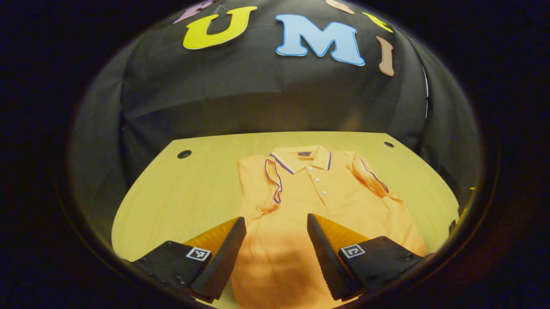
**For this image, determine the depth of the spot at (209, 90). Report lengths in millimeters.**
Roughly 435 millimeters.

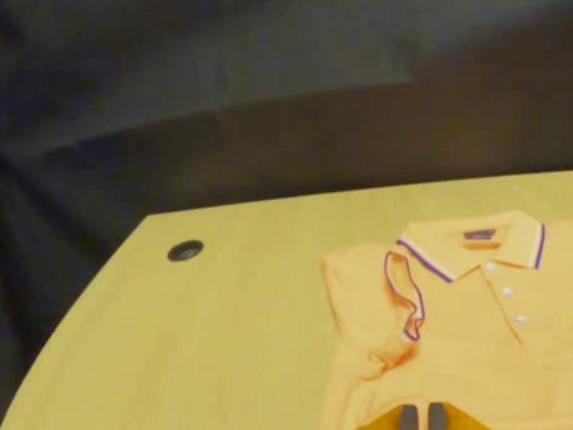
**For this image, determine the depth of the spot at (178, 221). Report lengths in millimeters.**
Roughly 712 millimeters.

